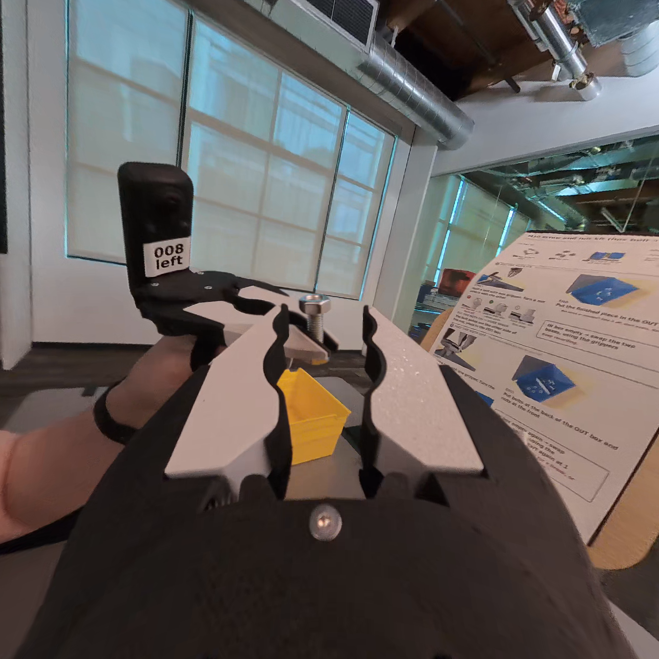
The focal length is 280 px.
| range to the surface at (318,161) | 301.4 cm |
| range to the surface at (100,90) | 205.7 cm |
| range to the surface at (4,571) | 28.0 cm |
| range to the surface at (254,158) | 269.3 cm |
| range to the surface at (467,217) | 440.0 cm |
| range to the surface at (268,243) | 297.8 cm |
